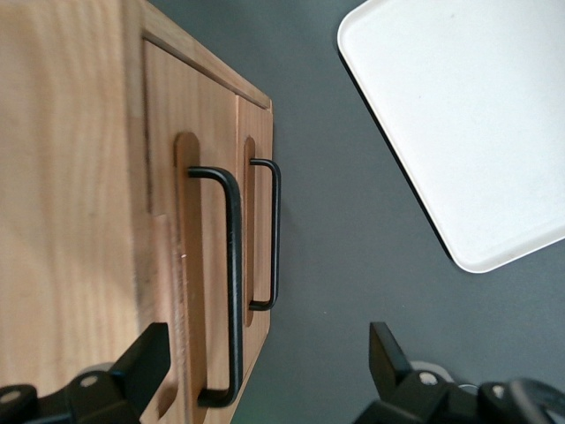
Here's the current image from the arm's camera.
Input: I want to know how far the spot at (153,320) is from the spot at (357,403). Give it in centimeters. Roughly is fine. Just the number.
Output: 46
Input: ok so the spot at (232,172) and the spot at (357,403), which one is further away from the camera in this shot
Output: spot at (357,403)
Input: From the camera, how far is the spot at (463,39) in centimeters? Roughly is fine. Just the number.
Output: 42
Input: is the spot at (153,320) closer than 30 cm to the camera
Output: yes
Input: what is distance of the spot at (542,401) to the camera
Give it in centimeters. Roughly is fine. Just the number.
Output: 9
Input: Guess how far the spot at (512,118) is from the lens. Give it in centimeters. Roughly is fine. Just the number.
Output: 42
Input: Range to the spot at (274,286) in centimeters? Roughly is fine. Just the number.
Output: 37
Input: How far do you reckon the spot at (274,286) is from the spot at (232,172) in centimeters? Roughly is fine. Just the number.
Output: 14
